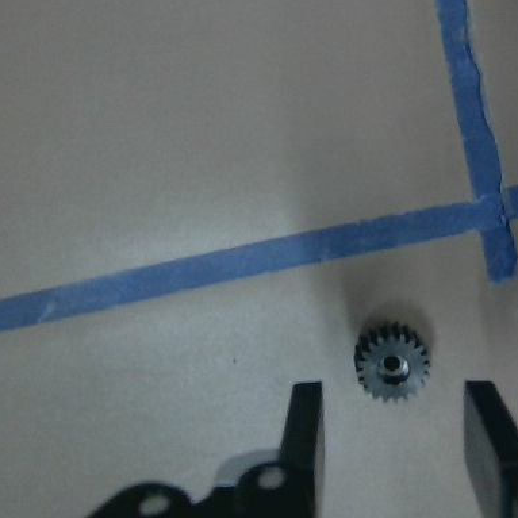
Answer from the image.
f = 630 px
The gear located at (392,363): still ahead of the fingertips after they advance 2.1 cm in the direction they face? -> Yes.
